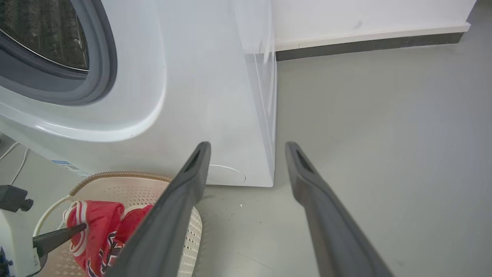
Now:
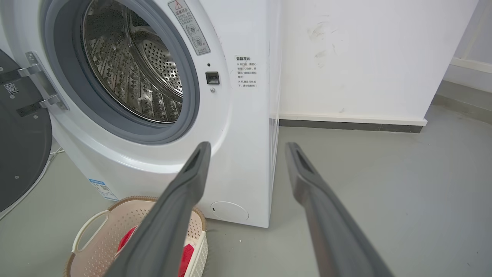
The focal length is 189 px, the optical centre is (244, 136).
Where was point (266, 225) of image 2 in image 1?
[270, 184]
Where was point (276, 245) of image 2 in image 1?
[285, 206]
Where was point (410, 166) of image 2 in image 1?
[450, 86]
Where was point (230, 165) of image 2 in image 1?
[198, 115]
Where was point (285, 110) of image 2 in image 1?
[282, 39]
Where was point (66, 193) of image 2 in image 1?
[48, 176]
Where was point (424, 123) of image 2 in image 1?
[466, 28]
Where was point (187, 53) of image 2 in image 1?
out of view
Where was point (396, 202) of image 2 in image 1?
[436, 135]
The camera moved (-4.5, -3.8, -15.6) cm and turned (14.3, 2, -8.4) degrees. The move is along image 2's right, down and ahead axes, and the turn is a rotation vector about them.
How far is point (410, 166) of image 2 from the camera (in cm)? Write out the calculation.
Same point in image 1: (450, 86)
Lens distortion: too large to triangulate
Depth by eye ~ 73.7 cm
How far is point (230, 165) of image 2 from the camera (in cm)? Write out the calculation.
Same point in image 1: (198, 115)
Lens distortion: small
Without the rotation = (198, 115) rotated by (-14.3, -2, 8.4) degrees = (191, 155)
Disparity in x = 191 - 230 = -39 px
Pixels from centre = 191 - 244 = -53 px
Depth = (focal length * move right - pixels from centre * move ahead) / disparity = (189 * (-4.5) - (-53) * (-15.6)) / (-39) = (-850.5 - 826.8) / (-39) = -1677.3 / (-39) = 43.0 cm
